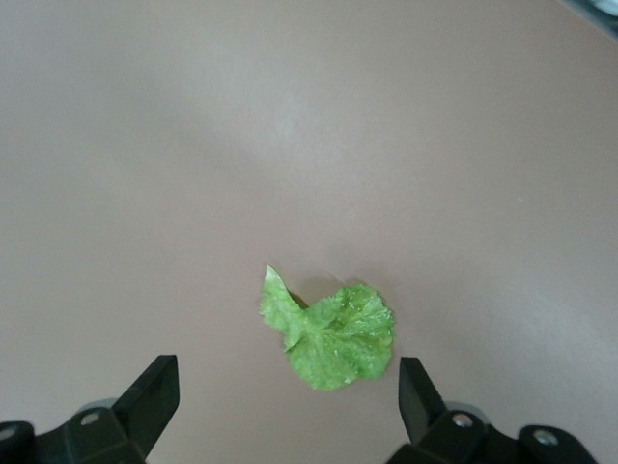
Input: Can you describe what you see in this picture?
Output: A piece of green, lettuce-like leaf lies on a plain beige-grey surface, with two black gripper fingers reaching in from the bottom corners.
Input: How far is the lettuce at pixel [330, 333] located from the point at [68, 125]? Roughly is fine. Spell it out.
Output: Four hundred seven millimetres
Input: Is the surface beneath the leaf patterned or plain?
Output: Plain
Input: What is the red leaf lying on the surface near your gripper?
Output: The leaf is green, not red; it looks like lettuce.
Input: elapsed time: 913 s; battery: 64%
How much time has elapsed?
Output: 913 s
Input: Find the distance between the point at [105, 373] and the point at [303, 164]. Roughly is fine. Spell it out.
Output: Three hundred sixty-five millimetres
